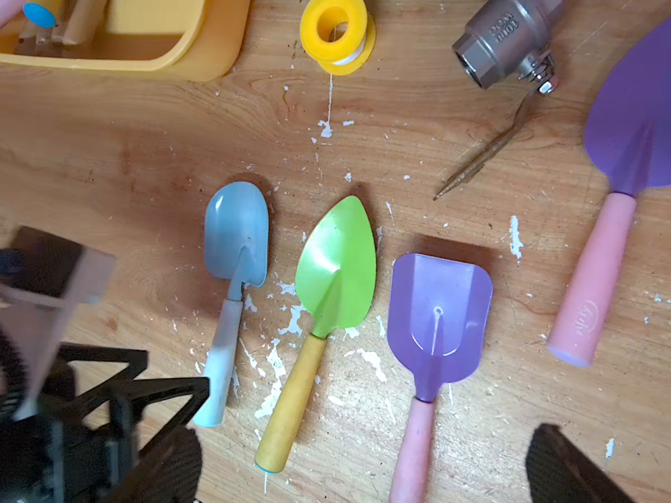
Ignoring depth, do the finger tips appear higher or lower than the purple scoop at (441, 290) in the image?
lower
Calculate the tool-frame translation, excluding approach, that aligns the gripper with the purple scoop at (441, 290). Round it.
5 centimetres right, then 7 centimetres down
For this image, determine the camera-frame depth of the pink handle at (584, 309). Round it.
22 centimetres
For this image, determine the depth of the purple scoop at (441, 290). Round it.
28 centimetres
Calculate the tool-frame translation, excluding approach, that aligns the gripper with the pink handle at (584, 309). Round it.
13 centimetres right, then 5 centimetres down
